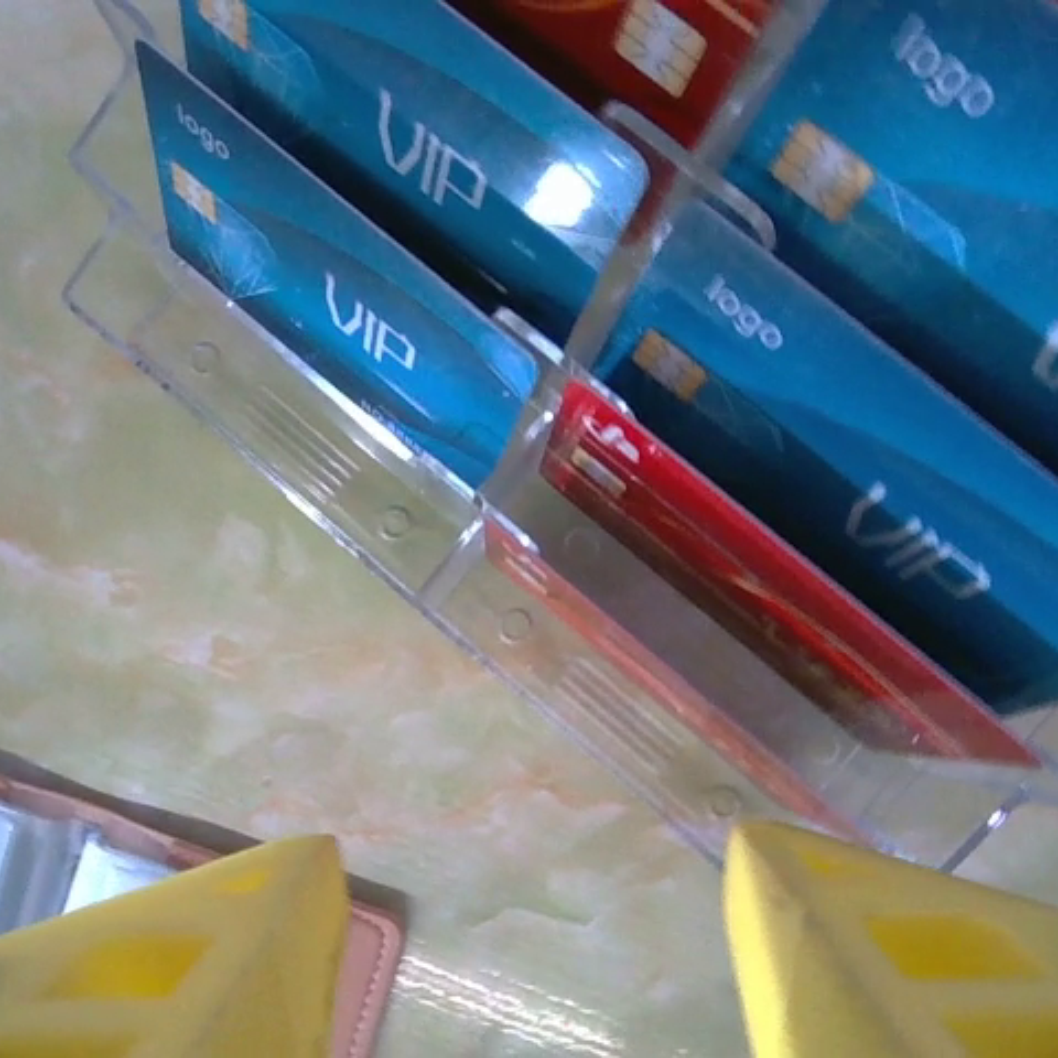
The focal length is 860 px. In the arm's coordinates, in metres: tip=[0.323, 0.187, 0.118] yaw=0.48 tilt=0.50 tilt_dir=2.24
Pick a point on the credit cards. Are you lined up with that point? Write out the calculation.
Credit cards: at (360, 331)
Going straight down, the gripper lands at: (580, 714)
Error right in the picture ~ -0.036 m
Error up in the picture ~ 0.078 m
Picture right, in the arm's axes = (cos(yaw), sin(yaw)) = (cos(0.48), sin(0.48)) = (0.887, 0.462)
Picture up, in the arm's axes = (-sin(yaw), cos(yaw)) = (-0.462, 0.887)
Move = error right * picture right + error up * picture up = -0.036 * (0.887, 0.462) + 0.078 * (-0.462, 0.887) = (-0.068, 0.053) m
Target = tip + move = (0.323, 0.187) + (-0.068, 0.053) = (0.255, 0.240) m
Distance to move = sqrt((-0.068)**2 + 0.053**2) = 0.086 m
Lined up (within 0.02 m)? 0.086 >= 0.02, so no
